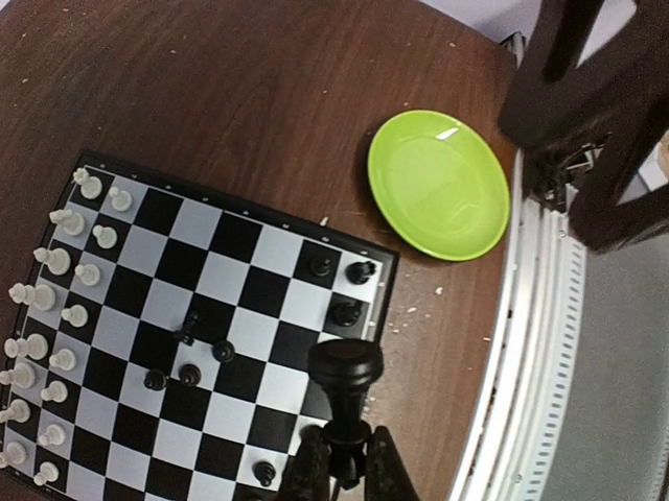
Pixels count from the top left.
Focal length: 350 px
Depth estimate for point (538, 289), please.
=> 334 millimetres.
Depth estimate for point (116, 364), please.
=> 205 millimetres.
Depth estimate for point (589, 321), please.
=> 349 millimetres.
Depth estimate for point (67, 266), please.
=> 204 millimetres.
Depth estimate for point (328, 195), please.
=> 292 millimetres.
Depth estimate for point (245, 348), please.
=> 234 millimetres.
